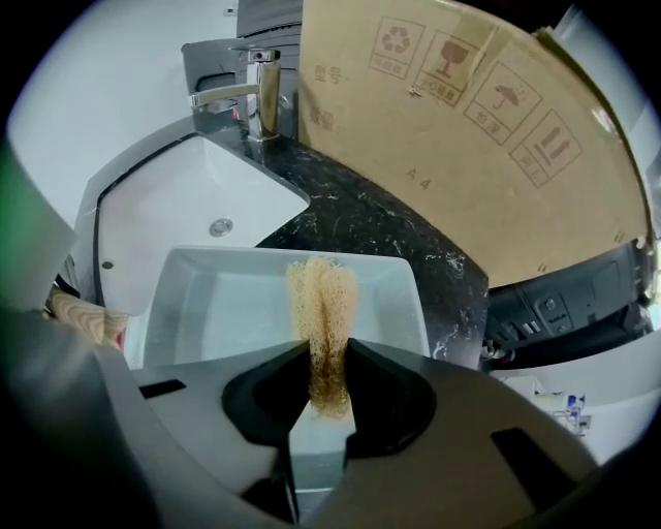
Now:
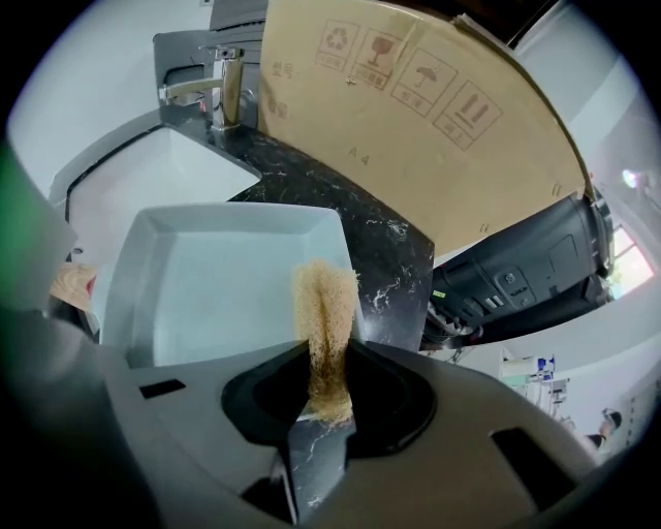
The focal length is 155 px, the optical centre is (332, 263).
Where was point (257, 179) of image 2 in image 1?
[306, 203]
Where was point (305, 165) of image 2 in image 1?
[355, 186]
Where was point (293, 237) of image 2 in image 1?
hidden
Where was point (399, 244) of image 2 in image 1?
[457, 283]
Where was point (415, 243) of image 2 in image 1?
[472, 280]
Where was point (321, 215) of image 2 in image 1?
[391, 264]
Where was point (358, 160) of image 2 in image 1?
[417, 183]
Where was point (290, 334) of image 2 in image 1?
hidden
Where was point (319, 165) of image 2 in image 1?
[370, 186]
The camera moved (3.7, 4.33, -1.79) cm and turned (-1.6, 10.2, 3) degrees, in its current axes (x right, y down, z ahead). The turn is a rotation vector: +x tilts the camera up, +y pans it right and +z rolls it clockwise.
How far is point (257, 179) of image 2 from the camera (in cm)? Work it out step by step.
In image 1: (306, 203)
Lens distortion: too large to triangulate
Depth ≈ 21.1 cm
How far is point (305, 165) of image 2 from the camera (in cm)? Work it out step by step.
In image 1: (355, 186)
Lens distortion: too large to triangulate
Depth ≈ 24.4 cm
